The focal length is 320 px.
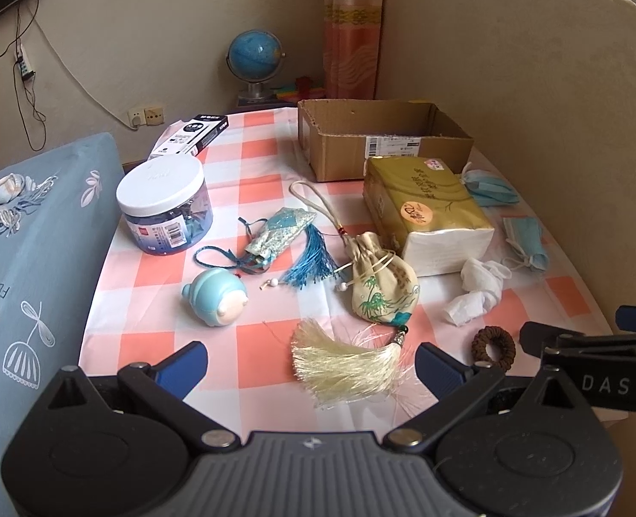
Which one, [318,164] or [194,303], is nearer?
[194,303]

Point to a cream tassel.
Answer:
(345,366)

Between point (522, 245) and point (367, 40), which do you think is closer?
point (522, 245)

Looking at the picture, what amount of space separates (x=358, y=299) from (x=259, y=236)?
11.5cm

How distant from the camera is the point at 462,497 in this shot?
4.0cm

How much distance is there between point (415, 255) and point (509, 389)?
0.209 metres

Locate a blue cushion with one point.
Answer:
(20, 264)

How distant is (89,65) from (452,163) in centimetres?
150.1

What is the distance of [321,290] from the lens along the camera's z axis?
0.294m

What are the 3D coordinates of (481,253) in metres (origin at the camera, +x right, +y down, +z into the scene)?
(0.167, -0.006, 0.295)

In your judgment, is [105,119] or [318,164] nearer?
[318,164]

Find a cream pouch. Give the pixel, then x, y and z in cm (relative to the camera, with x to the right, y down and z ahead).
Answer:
(380, 290), at (5.4, 2.8, 27.5)

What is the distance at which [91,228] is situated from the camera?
0.708m

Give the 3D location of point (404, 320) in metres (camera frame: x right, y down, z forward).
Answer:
(0.073, 0.052, 0.262)

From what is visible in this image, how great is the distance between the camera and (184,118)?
1.285m

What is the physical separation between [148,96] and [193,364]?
147.9 cm

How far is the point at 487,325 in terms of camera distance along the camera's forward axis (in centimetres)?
26.8

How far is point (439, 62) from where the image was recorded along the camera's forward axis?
0.583 metres

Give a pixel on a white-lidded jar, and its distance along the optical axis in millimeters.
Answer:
(164, 205), 280 millimeters

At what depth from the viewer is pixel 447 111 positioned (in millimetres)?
603

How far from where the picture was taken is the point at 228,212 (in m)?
0.372

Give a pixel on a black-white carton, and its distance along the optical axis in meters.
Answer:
[191,134], 0.481 meters
